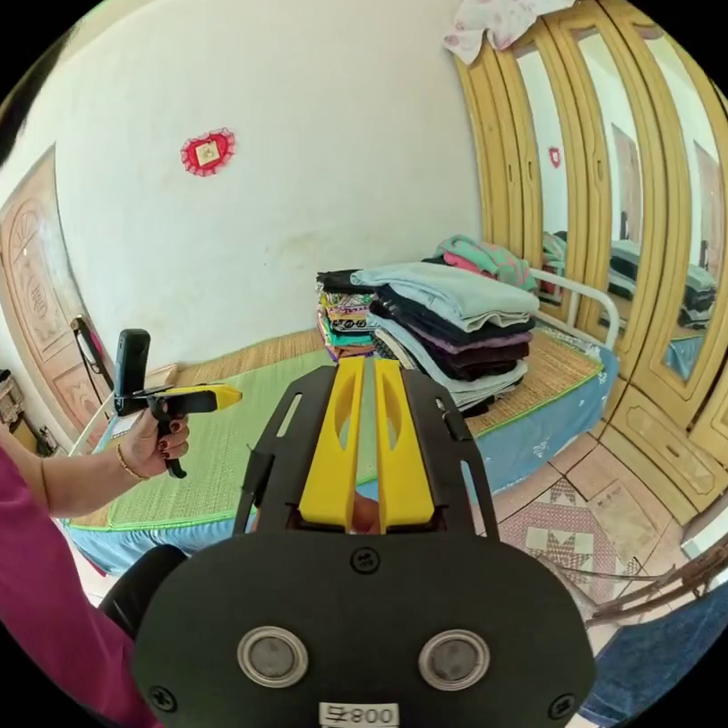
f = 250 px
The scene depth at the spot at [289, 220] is 118.5 cm.
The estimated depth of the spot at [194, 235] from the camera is 108.0 cm.
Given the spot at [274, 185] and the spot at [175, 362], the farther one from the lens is the spot at [175, 362].
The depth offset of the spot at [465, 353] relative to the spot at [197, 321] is -76.6 cm.
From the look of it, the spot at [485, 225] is 126.9 cm from the camera.
